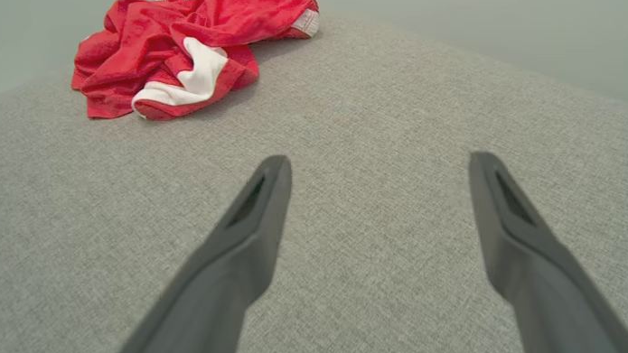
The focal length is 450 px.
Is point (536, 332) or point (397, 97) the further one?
point (397, 97)

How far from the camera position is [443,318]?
8.06 inches

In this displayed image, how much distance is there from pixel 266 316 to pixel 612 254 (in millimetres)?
175

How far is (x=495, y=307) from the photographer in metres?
0.204

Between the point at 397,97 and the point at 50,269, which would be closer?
the point at 50,269

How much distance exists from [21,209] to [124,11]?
7.74 inches

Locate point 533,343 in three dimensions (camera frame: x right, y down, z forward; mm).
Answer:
(35, 27, 71)

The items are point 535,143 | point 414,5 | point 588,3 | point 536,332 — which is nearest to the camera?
point 536,332

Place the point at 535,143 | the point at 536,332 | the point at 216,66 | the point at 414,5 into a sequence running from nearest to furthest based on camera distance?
the point at 536,332 → the point at 535,143 → the point at 216,66 → the point at 414,5

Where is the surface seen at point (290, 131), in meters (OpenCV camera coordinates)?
(-0.016, -0.032, 0.321)

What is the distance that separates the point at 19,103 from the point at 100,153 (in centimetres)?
14.5

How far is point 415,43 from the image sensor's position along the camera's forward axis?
433 mm

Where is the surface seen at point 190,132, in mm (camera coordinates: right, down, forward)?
(-89, -33, 335)

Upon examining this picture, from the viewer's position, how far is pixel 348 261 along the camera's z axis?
234 millimetres

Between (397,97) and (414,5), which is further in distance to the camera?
(414,5)

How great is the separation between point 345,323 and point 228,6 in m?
0.358

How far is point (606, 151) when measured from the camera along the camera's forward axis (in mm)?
275

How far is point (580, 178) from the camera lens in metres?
0.257

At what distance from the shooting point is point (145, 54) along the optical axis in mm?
364

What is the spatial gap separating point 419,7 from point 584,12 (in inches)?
11.14

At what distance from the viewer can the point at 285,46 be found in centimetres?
42.9

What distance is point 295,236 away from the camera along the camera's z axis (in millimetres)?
250

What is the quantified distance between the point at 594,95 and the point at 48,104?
1.519 ft
